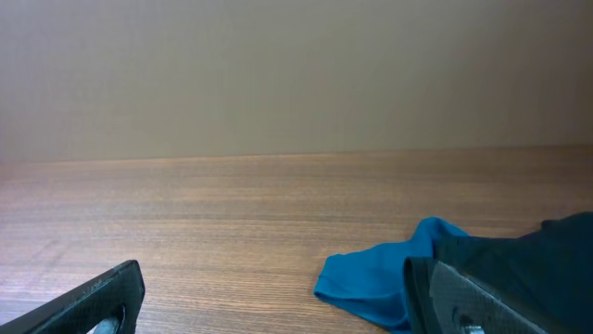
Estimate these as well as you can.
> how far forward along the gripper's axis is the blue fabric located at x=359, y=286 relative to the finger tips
Approximately 6.0 in.
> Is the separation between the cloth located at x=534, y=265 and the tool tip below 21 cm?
No
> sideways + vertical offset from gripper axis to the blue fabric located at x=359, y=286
Go 2.5 in right and 6.4 in down.
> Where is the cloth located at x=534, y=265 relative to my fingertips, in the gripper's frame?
You'd move 9.4 in right, 5.6 in down and 6.3 in forward.
